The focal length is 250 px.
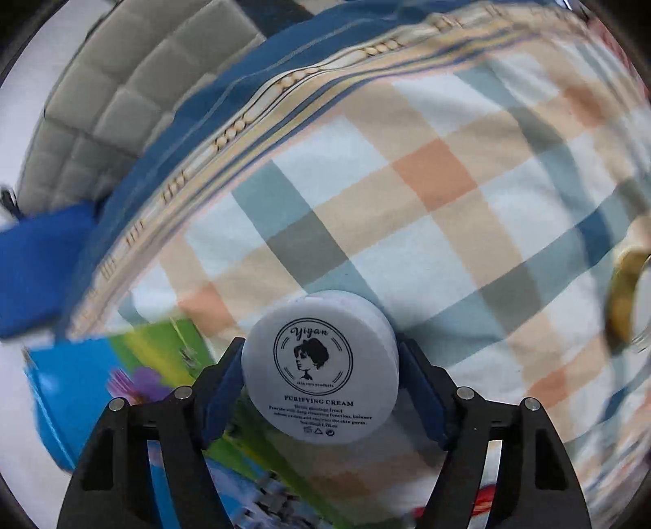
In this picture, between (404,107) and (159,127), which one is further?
(159,127)

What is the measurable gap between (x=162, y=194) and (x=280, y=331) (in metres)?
0.132

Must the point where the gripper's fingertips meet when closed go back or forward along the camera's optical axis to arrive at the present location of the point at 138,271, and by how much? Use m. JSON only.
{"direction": "forward", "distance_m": 0.024}

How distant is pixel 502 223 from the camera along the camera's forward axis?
95 millimetres

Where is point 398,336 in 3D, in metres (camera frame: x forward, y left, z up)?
(0.113, -0.036, -0.029)

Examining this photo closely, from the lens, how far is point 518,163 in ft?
0.289

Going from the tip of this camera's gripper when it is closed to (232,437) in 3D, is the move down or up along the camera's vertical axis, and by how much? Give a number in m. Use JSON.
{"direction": "down", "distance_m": 0.056}

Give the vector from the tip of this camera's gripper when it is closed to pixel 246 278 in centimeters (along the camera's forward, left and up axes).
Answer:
(0.0, 4.2, 3.5)

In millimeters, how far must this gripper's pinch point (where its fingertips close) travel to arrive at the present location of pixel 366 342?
48

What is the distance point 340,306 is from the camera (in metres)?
0.087

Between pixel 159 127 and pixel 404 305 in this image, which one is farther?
pixel 159 127

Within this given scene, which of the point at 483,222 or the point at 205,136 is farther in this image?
the point at 205,136

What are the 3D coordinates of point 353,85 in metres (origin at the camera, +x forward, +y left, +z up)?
(0.102, -0.016, 0.100)

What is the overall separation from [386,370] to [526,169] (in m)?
0.119

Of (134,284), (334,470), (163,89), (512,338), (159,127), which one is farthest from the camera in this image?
(159,127)

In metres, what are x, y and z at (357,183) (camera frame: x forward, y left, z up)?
(0.111, -0.016, 0.044)

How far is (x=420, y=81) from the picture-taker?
0.308 ft

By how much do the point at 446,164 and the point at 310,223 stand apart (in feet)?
0.237

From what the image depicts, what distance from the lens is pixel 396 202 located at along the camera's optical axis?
108 millimetres

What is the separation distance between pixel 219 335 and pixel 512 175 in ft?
0.600

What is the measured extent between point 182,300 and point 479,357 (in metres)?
0.174

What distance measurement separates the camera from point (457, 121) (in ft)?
0.307

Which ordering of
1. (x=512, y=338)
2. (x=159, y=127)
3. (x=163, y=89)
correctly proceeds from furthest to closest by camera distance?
(x=159, y=127)
(x=163, y=89)
(x=512, y=338)

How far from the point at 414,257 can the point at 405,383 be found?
56 mm

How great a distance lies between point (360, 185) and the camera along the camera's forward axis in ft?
0.364

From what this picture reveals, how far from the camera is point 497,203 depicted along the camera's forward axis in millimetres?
95

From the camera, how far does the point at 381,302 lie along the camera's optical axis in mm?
113
